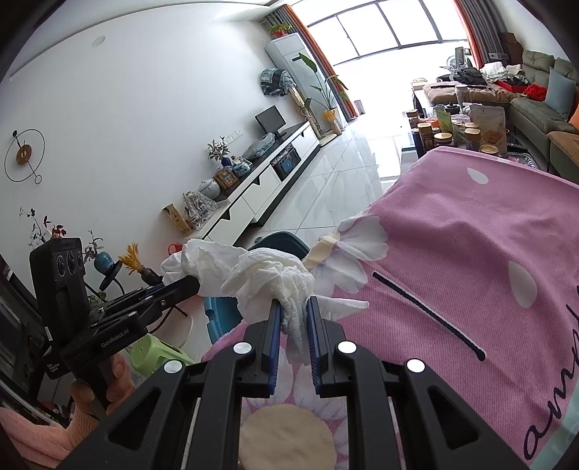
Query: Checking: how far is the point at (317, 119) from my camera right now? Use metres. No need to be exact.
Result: ~3.00 metres
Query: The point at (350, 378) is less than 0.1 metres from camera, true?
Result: yes
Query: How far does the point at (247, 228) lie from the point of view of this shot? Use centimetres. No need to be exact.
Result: ~211 centimetres
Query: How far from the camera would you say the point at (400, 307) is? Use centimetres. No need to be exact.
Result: ~15 centimetres
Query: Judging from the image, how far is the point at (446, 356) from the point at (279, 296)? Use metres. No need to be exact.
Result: ~0.12 metres
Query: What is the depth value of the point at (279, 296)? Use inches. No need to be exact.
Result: ~5 inches
